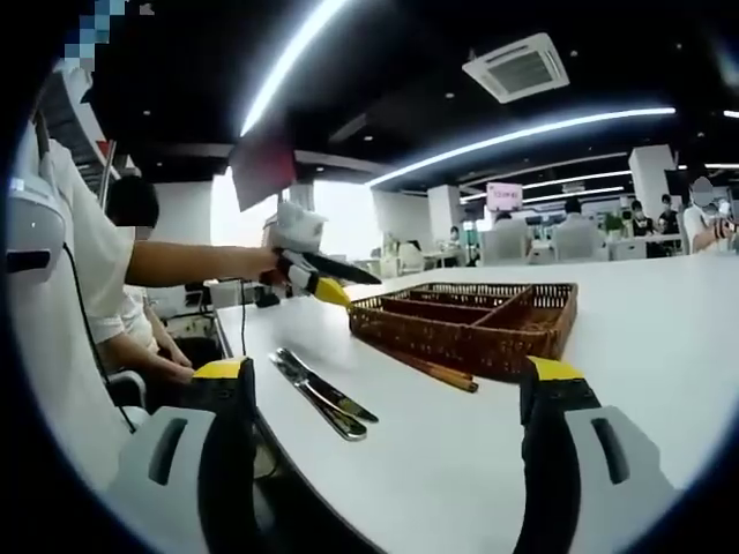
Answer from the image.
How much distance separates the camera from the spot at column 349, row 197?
About 186.0 inches
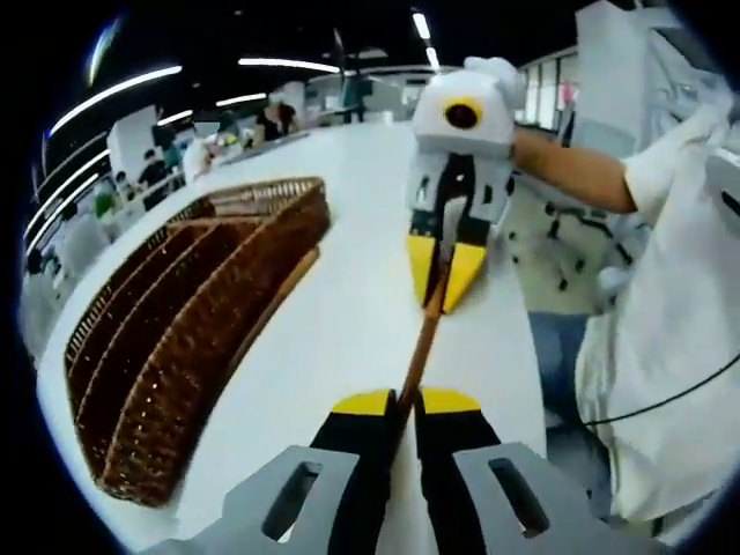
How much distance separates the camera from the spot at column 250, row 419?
About 4.3 inches
